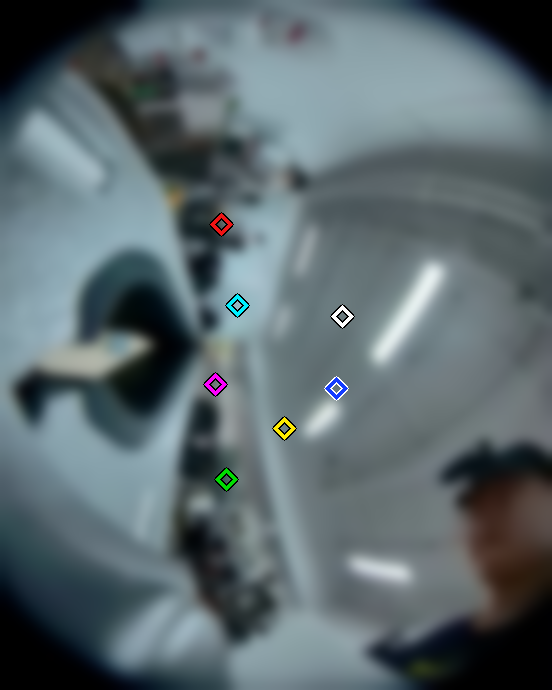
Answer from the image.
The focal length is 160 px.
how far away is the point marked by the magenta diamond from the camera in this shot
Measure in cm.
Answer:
441
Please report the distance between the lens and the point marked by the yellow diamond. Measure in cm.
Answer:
410
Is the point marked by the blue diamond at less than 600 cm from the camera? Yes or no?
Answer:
Yes.
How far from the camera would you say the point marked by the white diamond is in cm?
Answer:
339
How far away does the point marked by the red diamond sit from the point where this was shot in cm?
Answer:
331
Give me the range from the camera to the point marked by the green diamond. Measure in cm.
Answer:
485
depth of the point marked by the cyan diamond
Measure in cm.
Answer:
538
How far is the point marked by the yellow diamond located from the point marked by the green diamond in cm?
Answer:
354
